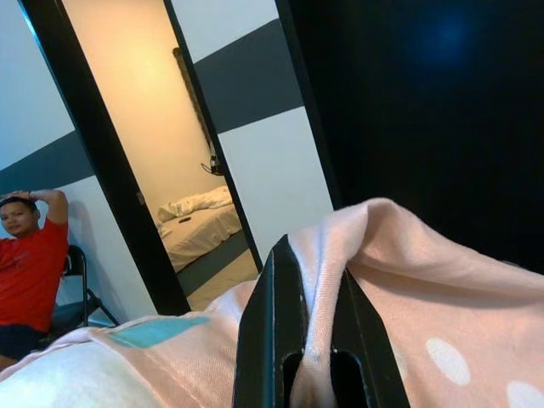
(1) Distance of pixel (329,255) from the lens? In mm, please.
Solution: About 81mm.
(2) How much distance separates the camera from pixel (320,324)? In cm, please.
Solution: About 6.8cm.
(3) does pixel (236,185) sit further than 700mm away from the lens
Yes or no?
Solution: Yes.
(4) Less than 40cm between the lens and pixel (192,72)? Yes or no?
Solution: No.
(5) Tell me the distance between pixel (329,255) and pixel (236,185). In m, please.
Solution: About 1.060m.
